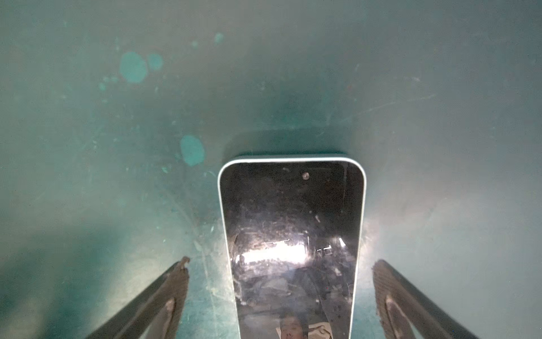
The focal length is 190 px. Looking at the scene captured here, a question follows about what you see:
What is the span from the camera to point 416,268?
0.362 feet

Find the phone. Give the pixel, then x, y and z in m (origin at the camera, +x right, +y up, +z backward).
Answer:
(291, 234), at (0.006, -0.035, -0.099)

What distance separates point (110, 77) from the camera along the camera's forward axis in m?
0.09

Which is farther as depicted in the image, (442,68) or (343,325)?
(343,325)

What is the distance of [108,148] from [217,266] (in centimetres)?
8.4

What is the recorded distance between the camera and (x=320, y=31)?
8.0cm

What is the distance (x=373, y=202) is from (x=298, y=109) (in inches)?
2.36

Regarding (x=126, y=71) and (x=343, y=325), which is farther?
(x=343, y=325)

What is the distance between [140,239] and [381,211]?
0.14 meters

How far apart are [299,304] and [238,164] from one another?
0.285ft

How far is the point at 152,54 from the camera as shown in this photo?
8.4 cm

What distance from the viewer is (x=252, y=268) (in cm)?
10.6

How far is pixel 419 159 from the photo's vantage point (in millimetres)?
93

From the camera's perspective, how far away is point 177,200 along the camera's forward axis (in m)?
0.10

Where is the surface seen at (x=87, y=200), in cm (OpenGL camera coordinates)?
(-10.8, -1.9, -10.5)

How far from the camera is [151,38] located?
0.08m

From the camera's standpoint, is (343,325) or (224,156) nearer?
(224,156)

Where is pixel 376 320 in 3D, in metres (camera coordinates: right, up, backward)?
(0.061, -0.095, -0.122)
